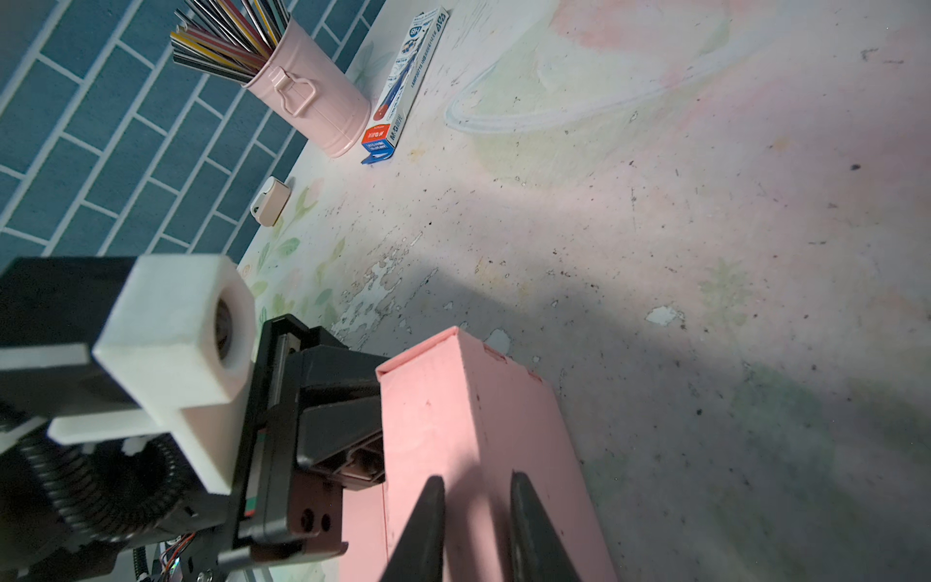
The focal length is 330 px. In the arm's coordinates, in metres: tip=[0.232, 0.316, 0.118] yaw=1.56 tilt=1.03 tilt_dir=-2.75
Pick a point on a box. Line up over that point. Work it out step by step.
Box: pixel (395, 100)
Where the gripper would land: (471, 492)
Error right in the image ≈ -0.155 m
Error up in the image ≈ 0.376 m
Image right, in the arm's axes = (cos(yaw), sin(yaw)) = (cos(1.56), sin(1.56)) = (0.011, 1.000)
Image up, in the arm's axes = (-sin(yaw), cos(yaw)) = (-1.000, 0.011)
Move = error right × image right + error up × image up = -0.155 × (0.011, 1.000) + 0.376 × (-1.000, 0.011) = (-0.378, -0.151) m
Target = tip + move = (0.232, 0.316) + (-0.378, -0.151) = (-0.146, 0.165) m
Length of the move = √((-0.378)² + (-0.151)²) = 0.407 m
Lined up before the move (within 0.02 m)? 0.407 ≥ 0.02, so no
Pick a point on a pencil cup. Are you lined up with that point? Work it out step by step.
Pencil cup: pixel (298, 83)
Where the gripper would land: (471, 492)
Error right in the image ≈ -0.234 m
Error up in the image ≈ 0.375 m
Image right, in the arm's axes = (cos(yaw), sin(yaw)) = (cos(1.56), sin(1.56)) = (0.011, 1.000)
Image up, in the arm's axes = (-sin(yaw), cos(yaw)) = (-1.000, 0.011)
Move = error right × image right + error up × image up = -0.234 × (0.011, 1.000) + 0.375 × (-1.000, 0.011) = (-0.378, -0.230) m
Target = tip + move = (0.232, 0.316) + (-0.378, -0.230) = (-0.146, 0.086) m
Length of the move = √((-0.378)² + (-0.230)²) = 0.442 m
Lined up (within 0.02 m)? 0.442 ≥ 0.02, so no
